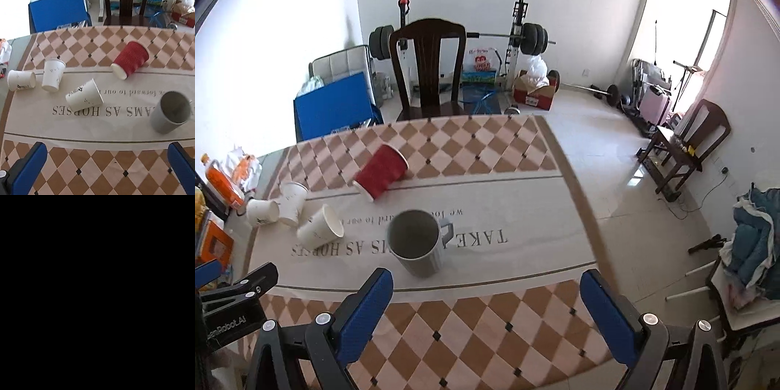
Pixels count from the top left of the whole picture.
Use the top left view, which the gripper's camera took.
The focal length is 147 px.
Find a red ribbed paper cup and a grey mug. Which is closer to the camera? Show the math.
Red ribbed paper cup: pixel (130, 59), depth ≈ 41.7 cm
Grey mug: pixel (170, 112), depth ≈ 37.1 cm
Compare the depths: 37.1 < 41.7
Answer: grey mug
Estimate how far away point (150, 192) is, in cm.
31.2
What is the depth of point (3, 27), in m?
0.650
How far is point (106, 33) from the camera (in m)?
0.570
